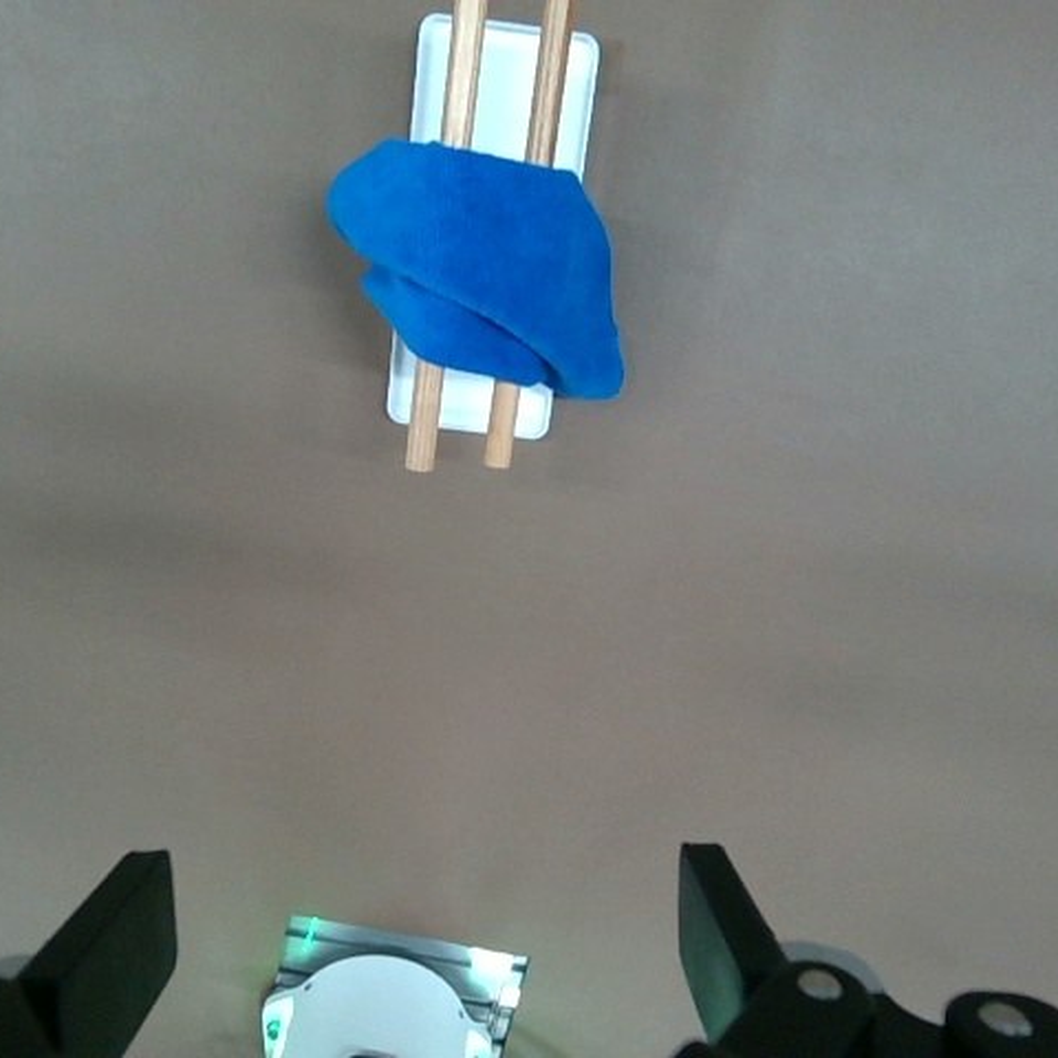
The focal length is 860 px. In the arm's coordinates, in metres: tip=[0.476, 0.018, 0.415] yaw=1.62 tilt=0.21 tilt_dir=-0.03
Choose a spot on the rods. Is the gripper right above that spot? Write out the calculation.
Rods: pixel (426, 419)
Going straight down, the gripper lands at: (478, 444)
Gap right in the picture ~ -0.022 m
Gap up in the picture ~ 0.038 m
Picture right, in the arm's axes = (cos(yaw), sin(yaw)) = (cos(1.62), sin(1.62)) = (-0.049, 0.999)
Picture up, in the arm's axes = (-sin(yaw), cos(yaw)) = (-0.999, -0.049)
Move = gap right * picture right + gap up * picture up = -0.022 * (-0.049, 0.999) + 0.038 * (-0.999, -0.049) = (-0.037, -0.024) m
New position = tip + move = (0.476, 0.018) + (-0.037, -0.024) = (0.439, -0.006) m
Length of the move = sqrt((-0.037)**2 + (-0.024)**2) = 0.044 m
Lined up (within 0.02 m)? 0.044 >= 0.02, so no
